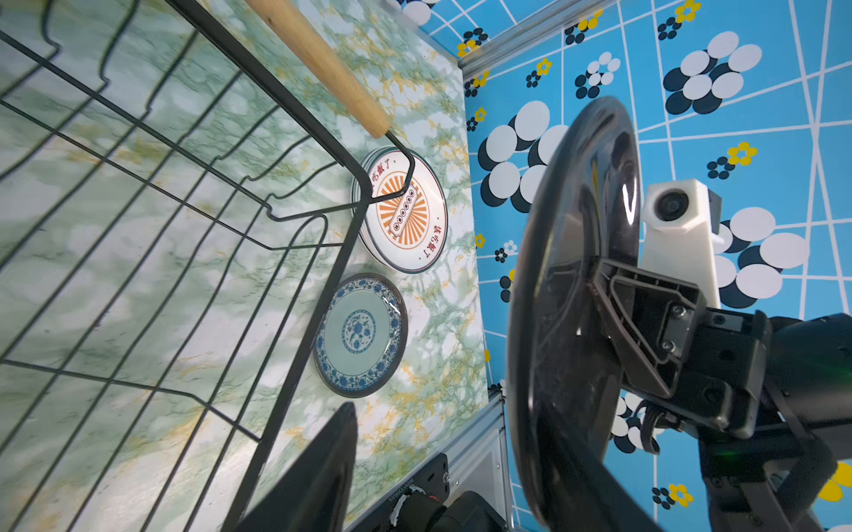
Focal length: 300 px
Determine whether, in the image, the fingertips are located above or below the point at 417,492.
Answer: The fingertips appear above the point at 417,492 in the image.
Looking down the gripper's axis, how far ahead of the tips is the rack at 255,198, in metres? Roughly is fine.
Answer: About 0.25 metres along the axis.
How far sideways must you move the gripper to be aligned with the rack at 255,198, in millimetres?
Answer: My estimate is 200 millimetres to the left.
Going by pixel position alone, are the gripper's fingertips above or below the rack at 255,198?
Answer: In the picture, the gripper's fingertips are below the rack at 255,198.
